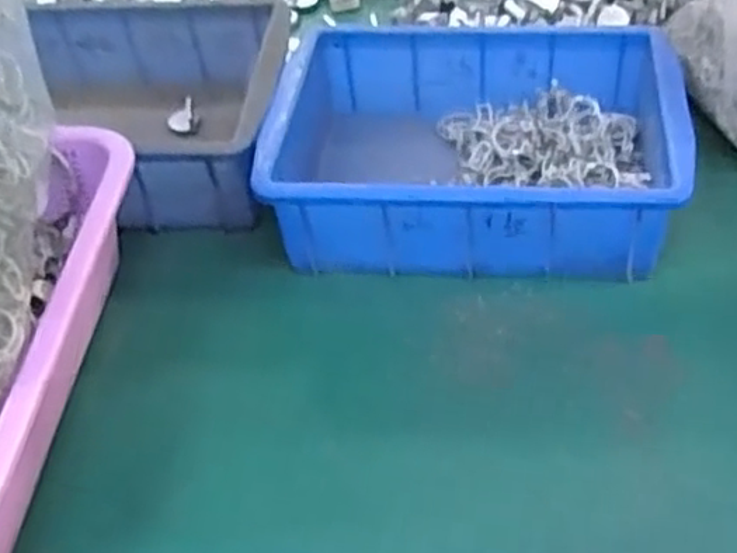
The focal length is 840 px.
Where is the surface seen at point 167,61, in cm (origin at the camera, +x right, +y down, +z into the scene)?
(-14.5, -15.7, 64.3)

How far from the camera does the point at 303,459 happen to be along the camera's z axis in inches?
16.62

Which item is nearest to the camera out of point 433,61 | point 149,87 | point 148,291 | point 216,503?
point 216,503

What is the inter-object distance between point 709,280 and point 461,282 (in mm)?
145

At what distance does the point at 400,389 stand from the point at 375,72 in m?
0.253

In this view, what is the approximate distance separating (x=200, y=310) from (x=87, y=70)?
0.269 metres

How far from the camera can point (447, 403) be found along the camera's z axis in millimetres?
433

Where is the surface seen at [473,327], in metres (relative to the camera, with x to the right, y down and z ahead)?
(0.059, 0.029, 0.467)

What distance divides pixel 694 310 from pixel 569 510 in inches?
5.80

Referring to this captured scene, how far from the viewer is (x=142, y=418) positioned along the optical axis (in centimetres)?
45.4

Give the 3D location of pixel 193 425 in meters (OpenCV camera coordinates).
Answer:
(-0.089, 0.077, 0.446)

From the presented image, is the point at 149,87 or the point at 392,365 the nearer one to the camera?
the point at 392,365

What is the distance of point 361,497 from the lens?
1.330 feet

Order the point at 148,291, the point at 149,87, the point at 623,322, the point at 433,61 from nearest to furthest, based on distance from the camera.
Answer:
the point at 623,322, the point at 148,291, the point at 433,61, the point at 149,87

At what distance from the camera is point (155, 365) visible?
1.574 ft

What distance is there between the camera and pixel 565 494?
0.392m

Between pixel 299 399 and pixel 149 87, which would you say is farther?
pixel 149 87

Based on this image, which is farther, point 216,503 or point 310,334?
point 310,334

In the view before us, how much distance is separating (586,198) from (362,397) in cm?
16.1

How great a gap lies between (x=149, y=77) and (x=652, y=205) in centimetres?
39.7

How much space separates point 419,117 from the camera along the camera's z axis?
611mm

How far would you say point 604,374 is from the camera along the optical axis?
43.8 cm

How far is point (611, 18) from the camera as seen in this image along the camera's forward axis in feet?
2.052
